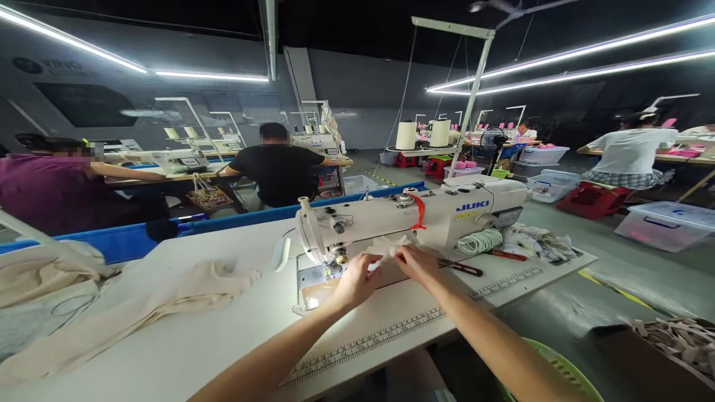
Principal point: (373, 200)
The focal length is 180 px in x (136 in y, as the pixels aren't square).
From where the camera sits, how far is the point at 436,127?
0.573 meters

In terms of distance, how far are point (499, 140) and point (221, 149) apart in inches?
159.05

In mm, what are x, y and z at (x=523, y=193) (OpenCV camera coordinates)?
(371, -24, 437)

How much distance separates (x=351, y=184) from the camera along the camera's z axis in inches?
95.95

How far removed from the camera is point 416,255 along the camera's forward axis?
38.2 centimetres

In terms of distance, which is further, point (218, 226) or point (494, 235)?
point (218, 226)

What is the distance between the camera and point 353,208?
31.9 cm

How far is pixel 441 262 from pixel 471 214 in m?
0.167

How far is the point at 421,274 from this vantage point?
0.348 meters

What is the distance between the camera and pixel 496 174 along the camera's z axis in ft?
9.475

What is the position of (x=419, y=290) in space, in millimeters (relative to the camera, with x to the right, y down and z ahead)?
(115, 301, 446)

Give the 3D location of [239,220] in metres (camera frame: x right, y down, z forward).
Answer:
(-0.519, 0.101, 0.677)

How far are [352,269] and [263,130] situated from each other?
4.780ft

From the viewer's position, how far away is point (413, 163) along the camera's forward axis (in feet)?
13.155

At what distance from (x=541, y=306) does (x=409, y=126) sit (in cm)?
141.6

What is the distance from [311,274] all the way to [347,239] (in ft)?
0.608

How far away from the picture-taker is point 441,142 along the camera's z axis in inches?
23.54

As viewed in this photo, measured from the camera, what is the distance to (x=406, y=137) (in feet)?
1.814

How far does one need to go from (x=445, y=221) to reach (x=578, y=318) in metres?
1.396
